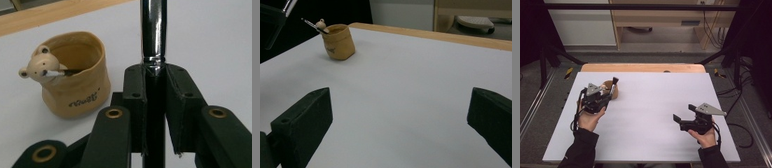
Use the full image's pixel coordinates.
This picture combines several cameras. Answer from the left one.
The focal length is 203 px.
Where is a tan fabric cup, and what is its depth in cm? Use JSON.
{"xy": [76, 84], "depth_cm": 20.3}
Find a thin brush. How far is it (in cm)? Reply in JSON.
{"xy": [68, 71], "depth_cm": 19.9}
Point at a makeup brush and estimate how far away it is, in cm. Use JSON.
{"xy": [153, 23], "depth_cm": 8.5}
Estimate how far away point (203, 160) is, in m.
0.067
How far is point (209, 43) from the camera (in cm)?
33.6
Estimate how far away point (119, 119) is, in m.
0.064
